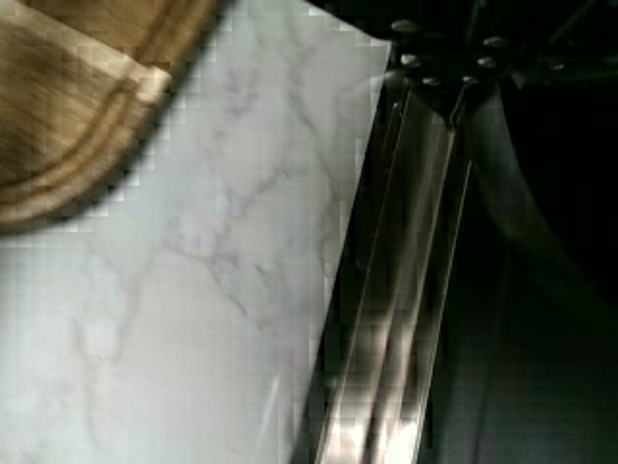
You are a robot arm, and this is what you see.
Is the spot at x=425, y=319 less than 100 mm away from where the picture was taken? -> No.
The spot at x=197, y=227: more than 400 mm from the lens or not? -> No.
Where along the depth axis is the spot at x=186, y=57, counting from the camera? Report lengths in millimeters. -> About 235 mm.
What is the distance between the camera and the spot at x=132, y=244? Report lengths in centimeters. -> About 23.2 cm.
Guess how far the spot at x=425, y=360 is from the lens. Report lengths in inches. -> About 7.7 in.
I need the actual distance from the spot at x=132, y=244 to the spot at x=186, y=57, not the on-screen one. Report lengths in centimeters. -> About 7.5 cm.
